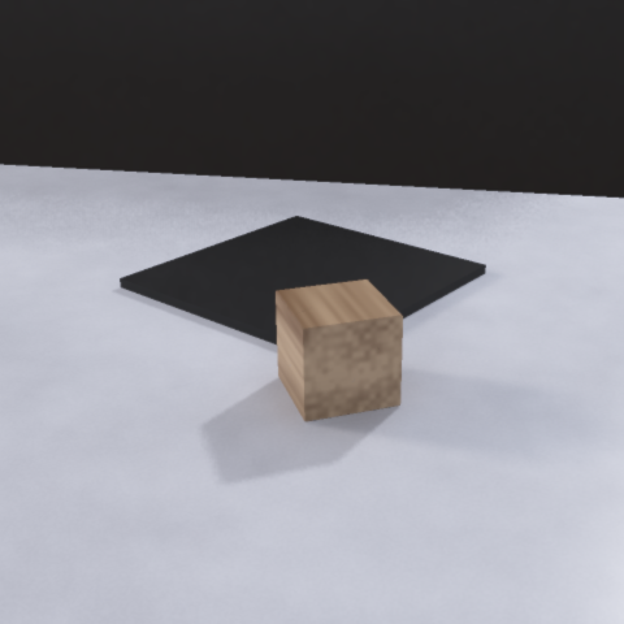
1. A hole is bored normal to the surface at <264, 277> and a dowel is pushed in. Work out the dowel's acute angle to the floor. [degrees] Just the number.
90
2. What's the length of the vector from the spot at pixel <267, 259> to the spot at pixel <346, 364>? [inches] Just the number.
4.8
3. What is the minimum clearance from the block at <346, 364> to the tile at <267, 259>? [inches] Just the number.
0.2
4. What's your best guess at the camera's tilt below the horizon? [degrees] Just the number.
24
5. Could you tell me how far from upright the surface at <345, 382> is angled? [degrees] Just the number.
0
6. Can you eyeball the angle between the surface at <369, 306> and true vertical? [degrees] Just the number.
90
